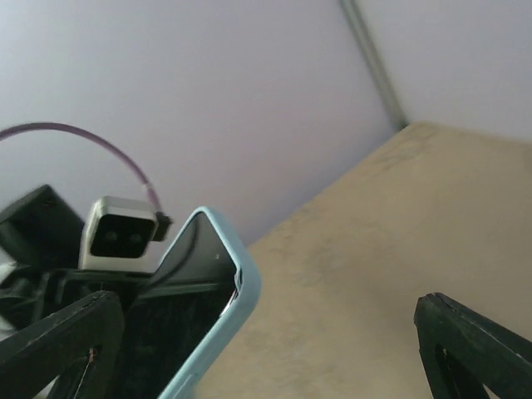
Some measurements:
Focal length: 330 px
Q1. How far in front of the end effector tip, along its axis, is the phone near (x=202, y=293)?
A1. around 0.042 m

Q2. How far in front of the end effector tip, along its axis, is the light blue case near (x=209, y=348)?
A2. around 0.020 m

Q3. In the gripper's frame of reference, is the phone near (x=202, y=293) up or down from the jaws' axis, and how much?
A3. down by 0.031 m

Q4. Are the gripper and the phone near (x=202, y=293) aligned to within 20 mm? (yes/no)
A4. no

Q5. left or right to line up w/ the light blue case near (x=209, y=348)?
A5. left

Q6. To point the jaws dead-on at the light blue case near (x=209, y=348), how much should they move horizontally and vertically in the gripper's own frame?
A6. left by 0.024 m; down by 0.042 m

